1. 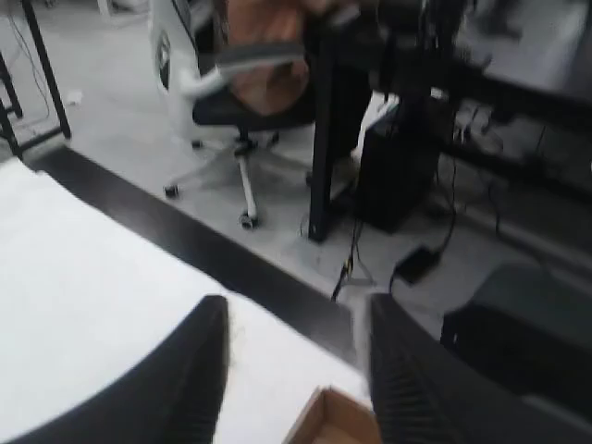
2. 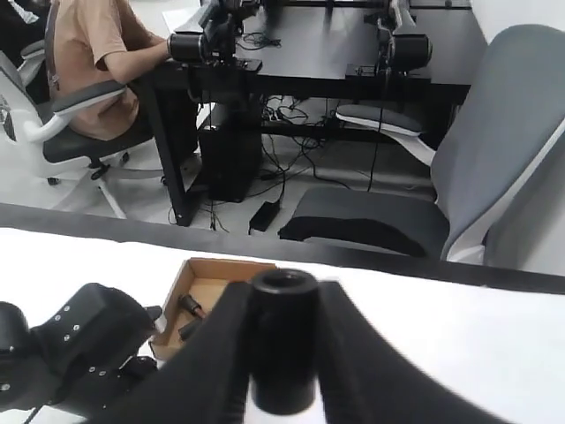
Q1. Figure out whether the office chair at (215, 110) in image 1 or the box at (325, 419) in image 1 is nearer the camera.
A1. It's the box.

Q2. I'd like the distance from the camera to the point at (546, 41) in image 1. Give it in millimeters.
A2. Roughly 1134 millimetres from the viewpoint.

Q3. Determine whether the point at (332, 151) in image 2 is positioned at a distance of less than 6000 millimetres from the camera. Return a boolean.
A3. True

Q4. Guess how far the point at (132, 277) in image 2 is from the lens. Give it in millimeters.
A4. 721 millimetres.

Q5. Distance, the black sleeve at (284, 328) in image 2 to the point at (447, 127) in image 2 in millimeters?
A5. Just about 1393 millimetres.

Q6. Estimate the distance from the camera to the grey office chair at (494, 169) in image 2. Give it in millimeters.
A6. The grey office chair at (494, 169) in image 2 sits about 849 millimetres away.

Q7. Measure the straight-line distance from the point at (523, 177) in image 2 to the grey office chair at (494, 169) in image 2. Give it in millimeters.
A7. Around 94 millimetres.

